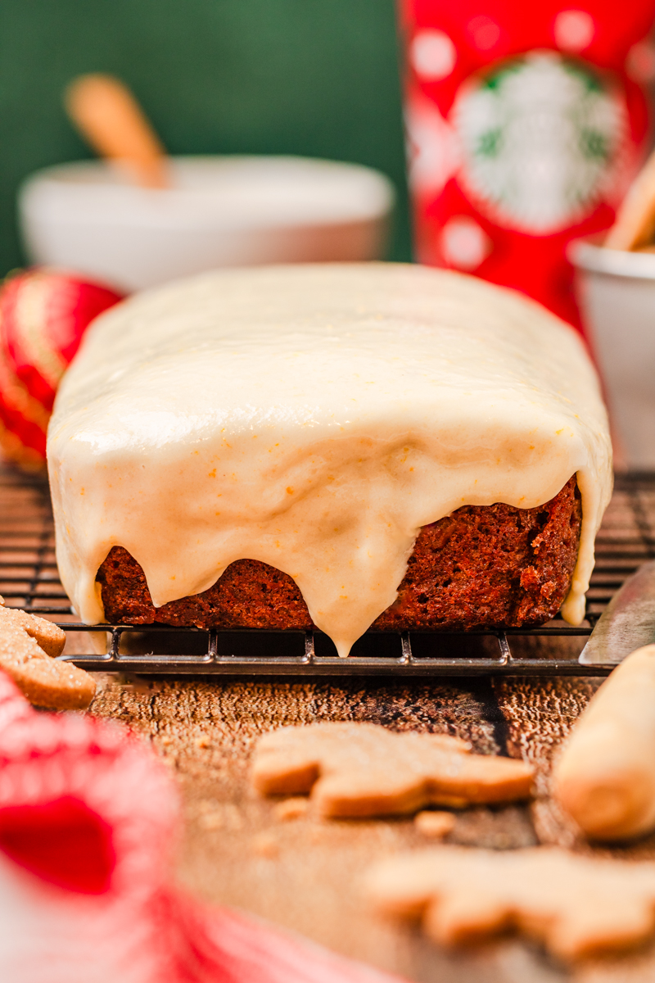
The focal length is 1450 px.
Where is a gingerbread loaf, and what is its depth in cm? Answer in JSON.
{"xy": [331, 456], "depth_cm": 31.0}
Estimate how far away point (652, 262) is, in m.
0.421
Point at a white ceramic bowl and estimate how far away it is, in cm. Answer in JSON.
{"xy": [205, 215], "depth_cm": 48.4}
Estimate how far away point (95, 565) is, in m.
0.319
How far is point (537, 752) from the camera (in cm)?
29.4
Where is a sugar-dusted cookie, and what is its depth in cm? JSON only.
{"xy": [382, 771], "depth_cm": 27.8}
